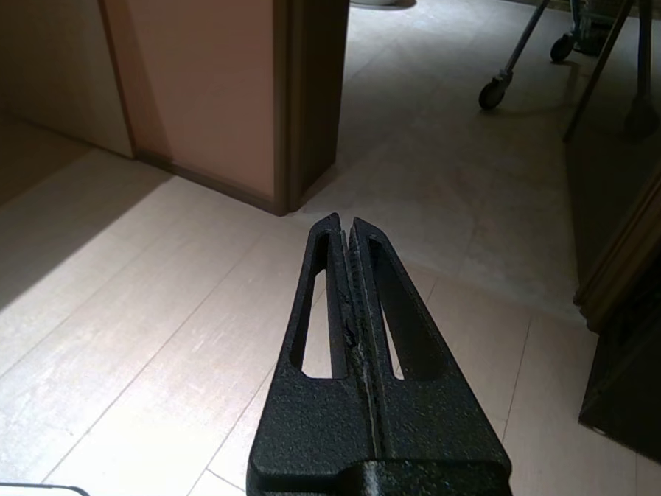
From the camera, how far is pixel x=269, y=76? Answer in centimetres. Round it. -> 93 centimetres
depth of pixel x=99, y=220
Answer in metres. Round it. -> 1.07 metres
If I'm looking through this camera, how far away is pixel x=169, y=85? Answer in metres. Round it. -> 1.06 metres
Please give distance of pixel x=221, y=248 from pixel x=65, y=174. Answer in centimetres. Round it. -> 49 centimetres
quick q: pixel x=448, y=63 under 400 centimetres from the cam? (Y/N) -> Y
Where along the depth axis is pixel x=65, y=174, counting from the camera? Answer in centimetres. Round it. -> 118 centimetres
